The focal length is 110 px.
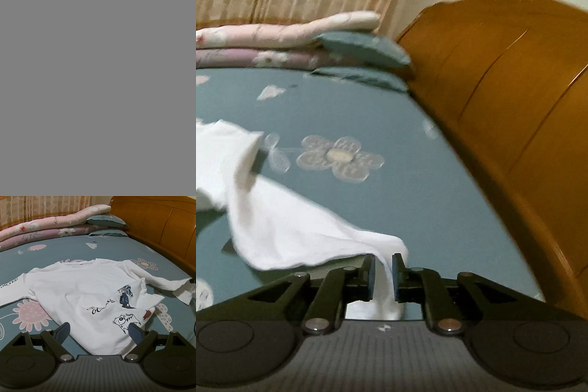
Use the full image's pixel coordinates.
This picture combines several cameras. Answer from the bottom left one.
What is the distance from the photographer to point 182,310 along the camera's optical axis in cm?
33.3

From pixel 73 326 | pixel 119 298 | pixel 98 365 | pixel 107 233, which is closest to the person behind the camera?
pixel 98 365

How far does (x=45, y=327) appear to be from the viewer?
251mm

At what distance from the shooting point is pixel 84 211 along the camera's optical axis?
0.863 metres

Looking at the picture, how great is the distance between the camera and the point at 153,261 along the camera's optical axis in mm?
641

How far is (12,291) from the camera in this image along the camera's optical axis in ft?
1.084

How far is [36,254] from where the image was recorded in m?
0.587

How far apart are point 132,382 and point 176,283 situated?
1.446 feet

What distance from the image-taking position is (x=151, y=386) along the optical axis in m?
0.033

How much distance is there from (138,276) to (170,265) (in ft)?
1.353

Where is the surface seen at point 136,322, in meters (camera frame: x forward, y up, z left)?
(0.216, -0.057, -0.079)

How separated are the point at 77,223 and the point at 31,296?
2.931 ft

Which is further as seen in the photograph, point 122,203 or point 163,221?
point 122,203

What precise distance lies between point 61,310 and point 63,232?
2.955 ft

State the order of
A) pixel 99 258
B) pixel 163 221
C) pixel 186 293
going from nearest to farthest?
pixel 186 293
pixel 99 258
pixel 163 221

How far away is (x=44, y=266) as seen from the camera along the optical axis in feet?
1.548

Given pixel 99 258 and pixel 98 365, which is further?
pixel 99 258

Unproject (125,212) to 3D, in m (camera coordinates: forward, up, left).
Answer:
(1.066, 0.994, -0.323)

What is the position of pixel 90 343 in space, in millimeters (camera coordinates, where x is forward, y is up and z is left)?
(201, -96, 14)

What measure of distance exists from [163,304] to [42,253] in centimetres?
69.2

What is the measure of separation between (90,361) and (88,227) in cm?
115.6

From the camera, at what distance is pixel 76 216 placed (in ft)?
2.794
